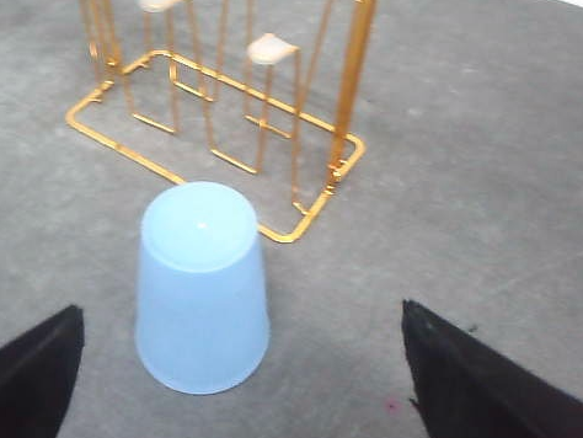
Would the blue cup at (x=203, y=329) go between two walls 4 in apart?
yes
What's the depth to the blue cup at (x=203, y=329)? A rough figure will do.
11 in
